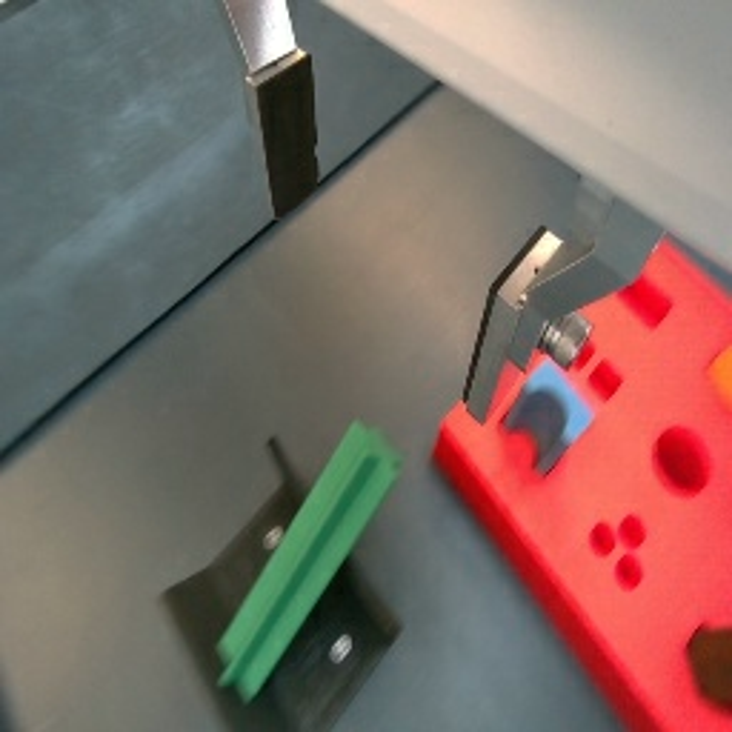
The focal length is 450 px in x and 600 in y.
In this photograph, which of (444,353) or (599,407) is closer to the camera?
(599,407)

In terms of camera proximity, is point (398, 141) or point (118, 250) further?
point (398, 141)

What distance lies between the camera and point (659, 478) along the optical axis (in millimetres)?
301

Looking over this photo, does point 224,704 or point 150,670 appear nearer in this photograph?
point 224,704

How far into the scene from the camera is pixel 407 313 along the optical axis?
0.409 meters

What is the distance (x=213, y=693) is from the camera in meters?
0.272

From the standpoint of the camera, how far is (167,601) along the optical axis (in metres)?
0.291

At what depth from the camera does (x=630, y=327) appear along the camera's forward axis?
1.122 ft

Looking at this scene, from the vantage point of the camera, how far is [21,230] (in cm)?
35.3

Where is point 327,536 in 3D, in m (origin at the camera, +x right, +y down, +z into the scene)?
(-0.018, 0.074, 0.258)

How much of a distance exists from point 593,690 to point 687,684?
0.059m

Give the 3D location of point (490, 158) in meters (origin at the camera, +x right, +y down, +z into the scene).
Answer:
(0.141, -0.166, 0.474)

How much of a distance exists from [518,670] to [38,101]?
1.591 ft

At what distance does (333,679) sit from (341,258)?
10.64 inches

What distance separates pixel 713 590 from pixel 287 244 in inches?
15.17

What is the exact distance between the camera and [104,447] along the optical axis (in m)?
0.368

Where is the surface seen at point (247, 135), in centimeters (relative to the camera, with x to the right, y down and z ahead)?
(-10.5, -16.4, 42.2)

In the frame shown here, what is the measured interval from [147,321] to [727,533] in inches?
17.99

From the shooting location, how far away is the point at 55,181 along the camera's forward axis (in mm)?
360

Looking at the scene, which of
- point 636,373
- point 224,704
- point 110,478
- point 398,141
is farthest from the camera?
point 398,141

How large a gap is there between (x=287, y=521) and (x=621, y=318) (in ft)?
0.930

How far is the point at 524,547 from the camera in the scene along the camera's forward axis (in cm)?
29.7

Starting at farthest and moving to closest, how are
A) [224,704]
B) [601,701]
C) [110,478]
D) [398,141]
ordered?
[398,141]
[110,478]
[601,701]
[224,704]
